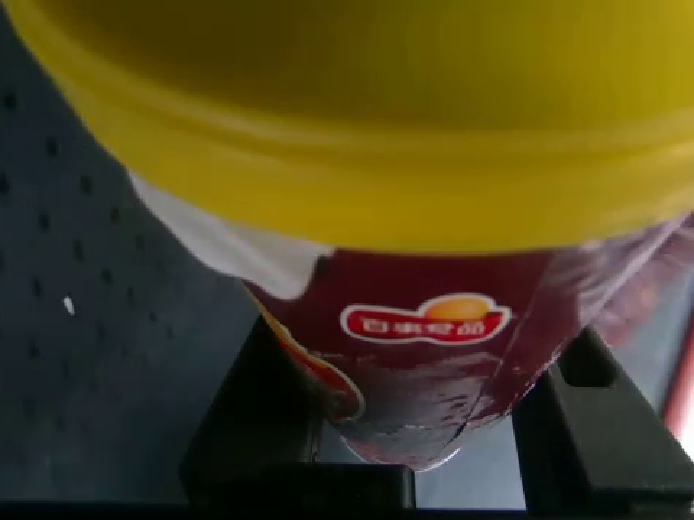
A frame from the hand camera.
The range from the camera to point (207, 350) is 0.348m.
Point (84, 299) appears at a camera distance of 0.254m.
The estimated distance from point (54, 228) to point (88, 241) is 0.020m.
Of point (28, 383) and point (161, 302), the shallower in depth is point (28, 383).
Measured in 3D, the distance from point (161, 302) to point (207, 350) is 0.062m.
